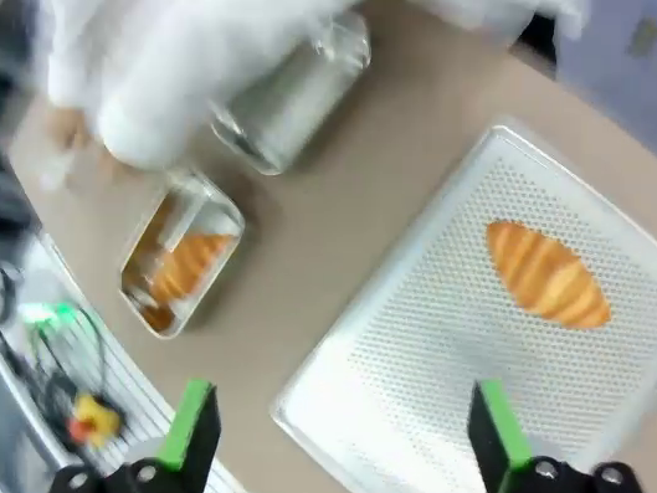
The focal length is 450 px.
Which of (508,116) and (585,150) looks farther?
(508,116)

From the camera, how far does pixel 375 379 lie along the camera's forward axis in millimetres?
461

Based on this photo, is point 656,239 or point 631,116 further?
point 631,116

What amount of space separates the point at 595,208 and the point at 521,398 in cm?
20.7

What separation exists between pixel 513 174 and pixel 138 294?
46.7 centimetres

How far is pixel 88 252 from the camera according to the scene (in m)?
0.64

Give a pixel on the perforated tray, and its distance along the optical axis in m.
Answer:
[442,366], 0.439 m

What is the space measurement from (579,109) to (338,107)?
0.27m

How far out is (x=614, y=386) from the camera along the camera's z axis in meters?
0.37

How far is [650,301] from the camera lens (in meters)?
0.37

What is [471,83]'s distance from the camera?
1.513ft

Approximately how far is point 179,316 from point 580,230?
0.47 meters

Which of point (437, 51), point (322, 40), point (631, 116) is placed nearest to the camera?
point (437, 51)

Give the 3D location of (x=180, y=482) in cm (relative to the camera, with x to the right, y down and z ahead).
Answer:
(-3.6, 5.6, 9.4)

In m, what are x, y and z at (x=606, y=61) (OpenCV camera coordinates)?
(0.919, -0.629, 1.216)

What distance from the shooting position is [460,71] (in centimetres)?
46.7

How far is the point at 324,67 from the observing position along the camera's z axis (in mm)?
523

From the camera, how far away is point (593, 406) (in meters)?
0.38
